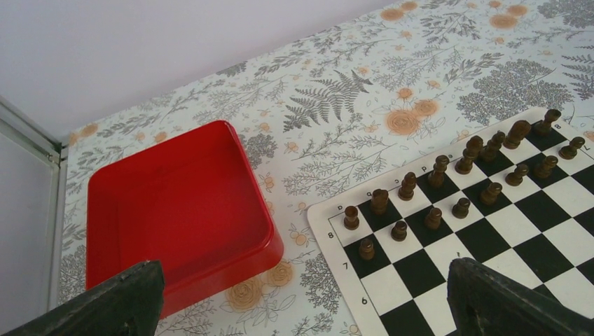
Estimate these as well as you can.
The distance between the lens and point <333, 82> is 18.6 inches.
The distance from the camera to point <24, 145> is 18.7 inches.
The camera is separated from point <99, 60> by 18.1 inches.
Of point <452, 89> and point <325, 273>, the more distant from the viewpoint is point <452, 89>.
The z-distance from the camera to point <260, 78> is 19.9 inches.
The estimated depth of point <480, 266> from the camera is 3.2 inches.
